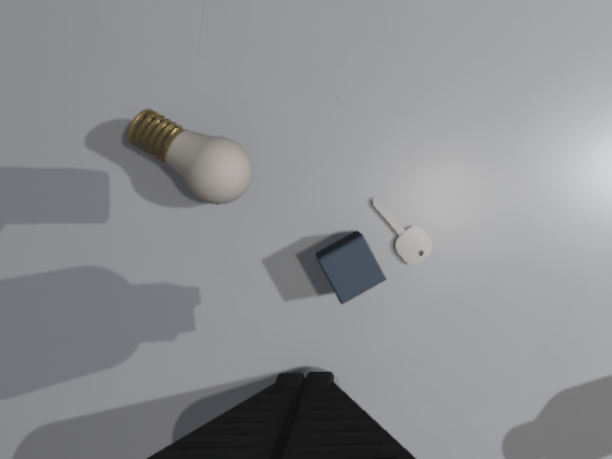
How far is it from the bulb at 194,157 over to the key at 406,238?
around 6.0 in
Estimate how far point 241,86 lies from the cube at 349,267 in the physical scene.
around 5.7 in
Tell which is farther away: point 173,194 or the bulb at 194,157.
point 173,194
Checking: how far is the cube at 349,267 from my camera right now?
around 9.4 in
What's the depth of point 454,309 in this frame?
around 10.8 in
